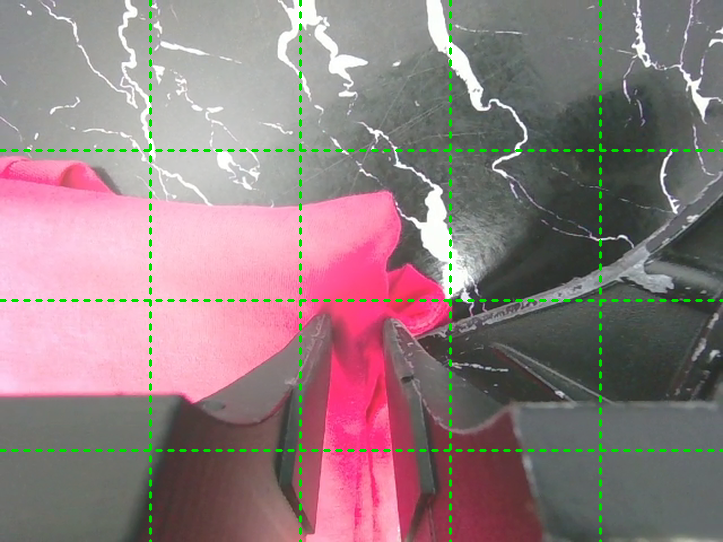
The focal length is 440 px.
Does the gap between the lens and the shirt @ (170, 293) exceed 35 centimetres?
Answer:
No.
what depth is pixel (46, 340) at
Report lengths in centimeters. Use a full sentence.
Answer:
Pixel (46, 340) is at a depth of 15.1 centimetres.
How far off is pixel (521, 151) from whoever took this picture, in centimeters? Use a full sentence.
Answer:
The range from the camera to pixel (521, 151) is 15.8 centimetres.
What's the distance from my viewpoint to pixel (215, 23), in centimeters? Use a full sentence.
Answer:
The estimated depth of pixel (215, 23) from the camera is 16.3 centimetres.
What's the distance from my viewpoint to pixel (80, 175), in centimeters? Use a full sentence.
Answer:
From where the picture was taken, pixel (80, 175) is about 16.0 centimetres away.
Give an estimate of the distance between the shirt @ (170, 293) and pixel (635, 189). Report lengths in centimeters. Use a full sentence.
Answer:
In the real scene, the shirt @ (170, 293) and pixel (635, 189) are separated by 16.6 centimetres, point to point.
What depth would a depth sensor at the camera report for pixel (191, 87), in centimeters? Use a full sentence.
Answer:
The depth of pixel (191, 87) is 16.6 centimetres.
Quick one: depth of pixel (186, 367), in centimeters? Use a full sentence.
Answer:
The estimated depth of pixel (186, 367) from the camera is 15.0 centimetres.
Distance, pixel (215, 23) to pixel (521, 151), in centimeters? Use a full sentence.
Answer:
Taking depth into account, pixel (215, 23) and pixel (521, 151) are 12.3 centimetres apart.
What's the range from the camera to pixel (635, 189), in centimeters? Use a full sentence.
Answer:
Pixel (635, 189) sits 15.6 centimetres from the camera.
